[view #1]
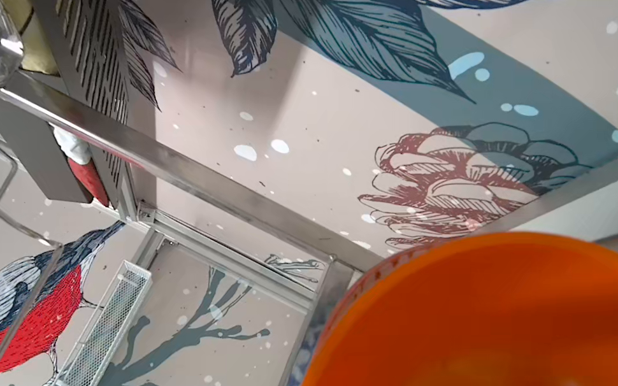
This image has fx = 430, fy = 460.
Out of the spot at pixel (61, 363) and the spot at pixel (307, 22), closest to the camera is the spot at pixel (307, 22).
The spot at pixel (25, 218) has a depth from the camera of 77.9 cm.
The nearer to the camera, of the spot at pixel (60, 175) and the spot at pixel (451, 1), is the spot at pixel (451, 1).
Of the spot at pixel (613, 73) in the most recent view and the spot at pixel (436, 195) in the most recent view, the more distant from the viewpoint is the spot at pixel (436, 195) in the most recent view.
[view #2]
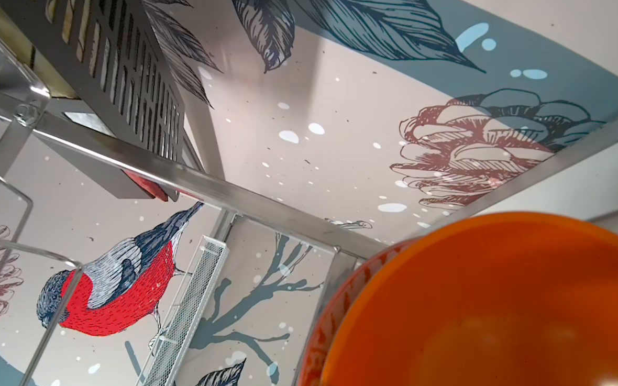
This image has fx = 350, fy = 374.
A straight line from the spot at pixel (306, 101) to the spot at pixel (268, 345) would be 55.3 cm long.
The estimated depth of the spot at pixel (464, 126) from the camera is 34.4 cm.
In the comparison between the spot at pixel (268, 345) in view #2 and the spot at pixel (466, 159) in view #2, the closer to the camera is the spot at pixel (466, 159) in view #2.
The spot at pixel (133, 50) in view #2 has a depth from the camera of 28.8 cm.
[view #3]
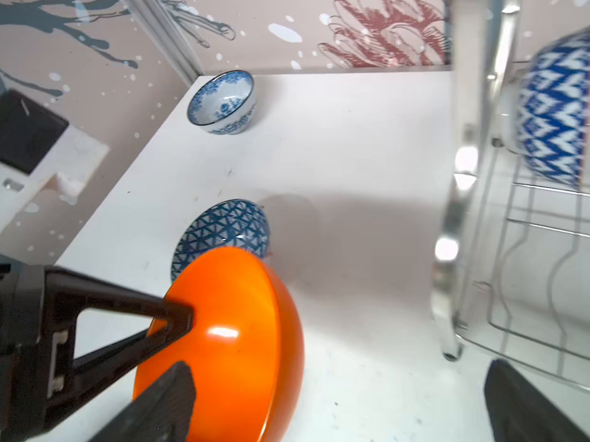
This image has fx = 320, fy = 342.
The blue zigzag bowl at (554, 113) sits 18.6 cm from the camera.
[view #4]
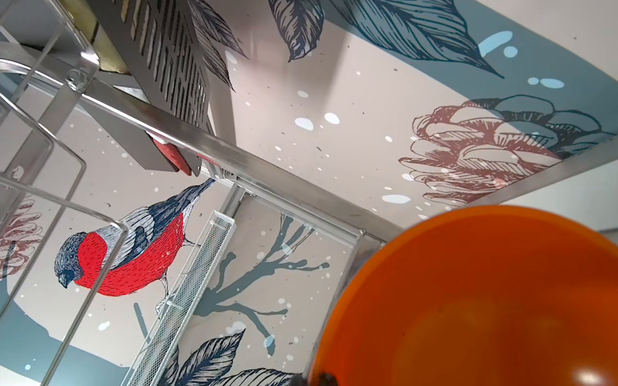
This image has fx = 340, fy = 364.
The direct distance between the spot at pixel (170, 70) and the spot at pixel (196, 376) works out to 67.5 cm.
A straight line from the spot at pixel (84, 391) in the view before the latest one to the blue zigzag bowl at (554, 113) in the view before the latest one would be 31.3 cm long.
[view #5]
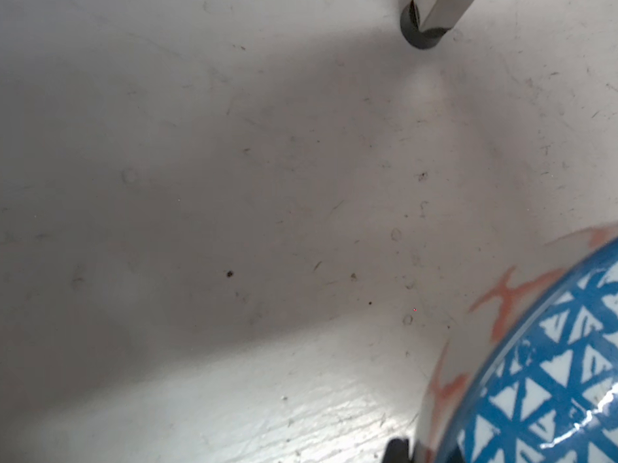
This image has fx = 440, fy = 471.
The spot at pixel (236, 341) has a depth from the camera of 15.4 cm.
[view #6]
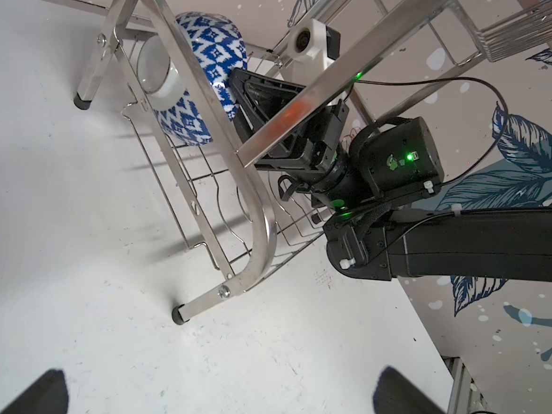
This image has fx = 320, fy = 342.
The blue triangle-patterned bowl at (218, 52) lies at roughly 25.5 cm from the camera.
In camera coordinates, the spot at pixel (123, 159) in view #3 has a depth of 68.3 cm.
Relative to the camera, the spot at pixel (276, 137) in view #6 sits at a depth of 20.0 cm.
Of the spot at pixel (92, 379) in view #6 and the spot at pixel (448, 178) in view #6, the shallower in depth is the spot at pixel (92, 379) in view #6.
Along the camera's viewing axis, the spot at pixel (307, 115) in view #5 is 14.8 cm out.
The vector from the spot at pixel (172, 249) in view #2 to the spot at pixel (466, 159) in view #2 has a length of 66.7 cm.
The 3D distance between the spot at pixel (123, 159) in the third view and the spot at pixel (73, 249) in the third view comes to 19.8 cm.
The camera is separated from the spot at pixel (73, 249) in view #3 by 56.3 cm.
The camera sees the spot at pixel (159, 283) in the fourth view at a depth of 78.3 cm.
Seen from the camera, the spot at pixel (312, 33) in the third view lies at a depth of 53.0 cm.
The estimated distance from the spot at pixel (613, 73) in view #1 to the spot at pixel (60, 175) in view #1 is 39.5 cm.
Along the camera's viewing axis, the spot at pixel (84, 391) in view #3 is 18.0 cm out.
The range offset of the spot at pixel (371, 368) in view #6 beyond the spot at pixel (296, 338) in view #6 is 8.8 cm.
